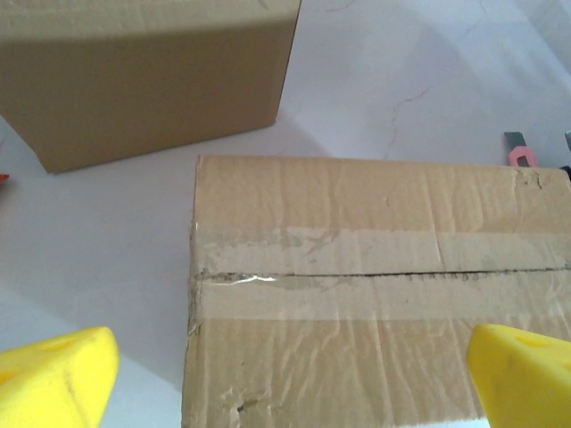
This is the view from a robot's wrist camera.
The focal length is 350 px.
What's the depth to the express box located at <374, 285>?
17.0 cm.
Relative to the camera, is the spot at pixel <328, 251> farther off than the spot at pixel <295, 142>?
No.
which one closer to camera, the spot at pixel <437, 369> or the spot at pixel <21, 227>?
The spot at pixel <437, 369>.
Give me the depth of the spot at pixel <523, 326>.
17.4 cm.
Please tell me the depth of the spot at pixel <282, 259> as seen from the camera.
17.0 cm.
Estimate the distance from the camera to the spot at pixel <430, 228>.
18.7 cm.
